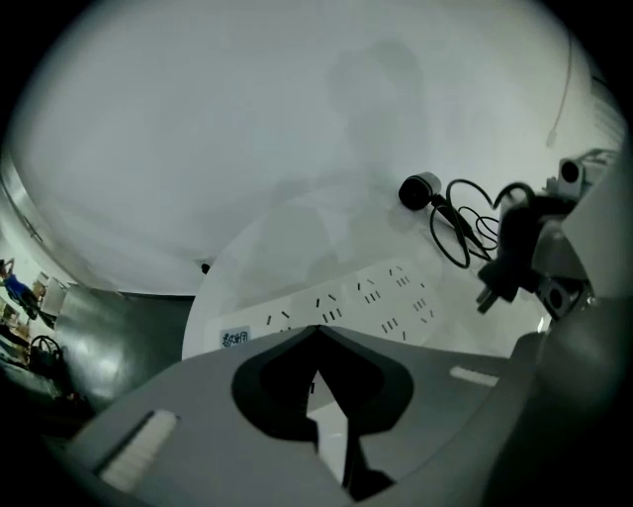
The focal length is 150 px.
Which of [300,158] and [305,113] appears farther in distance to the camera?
[300,158]

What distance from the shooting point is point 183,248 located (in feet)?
1.524

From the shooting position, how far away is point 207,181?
32.2 cm

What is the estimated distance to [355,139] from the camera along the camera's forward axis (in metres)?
0.287

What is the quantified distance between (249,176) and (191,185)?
17.7cm

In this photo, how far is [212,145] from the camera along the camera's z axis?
0.843ft

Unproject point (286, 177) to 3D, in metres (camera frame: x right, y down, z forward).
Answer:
(-0.075, -0.186, 0.347)

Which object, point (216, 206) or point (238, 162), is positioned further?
point (216, 206)

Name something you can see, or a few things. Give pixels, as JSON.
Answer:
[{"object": "white power strip", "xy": [340, 303]}, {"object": "black plug", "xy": [493, 286]}, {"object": "black hair dryer", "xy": [418, 191]}]

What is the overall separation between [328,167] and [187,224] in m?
0.478

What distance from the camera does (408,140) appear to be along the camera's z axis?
28.3 cm

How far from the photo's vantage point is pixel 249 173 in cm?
32.8

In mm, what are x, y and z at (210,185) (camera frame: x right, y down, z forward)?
(-284, -178, 331)

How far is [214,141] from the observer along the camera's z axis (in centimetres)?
25.1

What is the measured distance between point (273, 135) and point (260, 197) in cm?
16.2

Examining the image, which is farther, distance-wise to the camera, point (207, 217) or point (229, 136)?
point (207, 217)

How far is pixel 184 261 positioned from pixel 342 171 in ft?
2.281

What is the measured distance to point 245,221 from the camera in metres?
0.419
